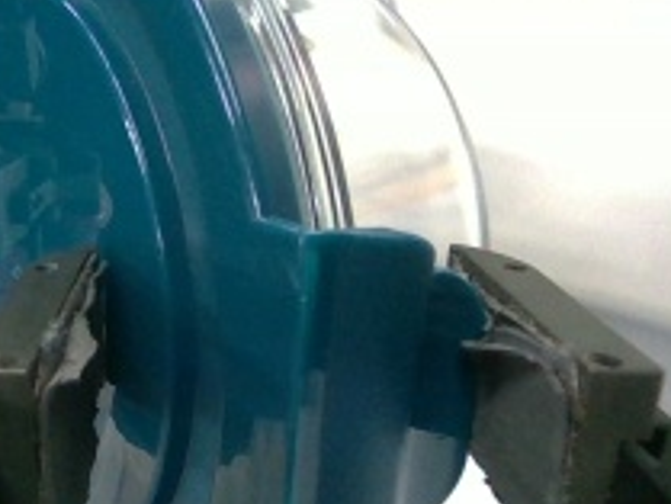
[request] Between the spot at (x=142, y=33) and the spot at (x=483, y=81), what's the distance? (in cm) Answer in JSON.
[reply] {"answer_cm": 37.7}
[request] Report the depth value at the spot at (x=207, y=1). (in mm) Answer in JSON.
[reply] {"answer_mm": 77}
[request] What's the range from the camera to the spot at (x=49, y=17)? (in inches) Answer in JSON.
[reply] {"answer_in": 4.1}
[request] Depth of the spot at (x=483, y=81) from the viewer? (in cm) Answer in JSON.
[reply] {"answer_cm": 43.8}
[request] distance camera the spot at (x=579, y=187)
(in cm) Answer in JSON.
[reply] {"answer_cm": 35.6}
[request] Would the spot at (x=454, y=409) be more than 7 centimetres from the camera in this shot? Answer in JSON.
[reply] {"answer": true}
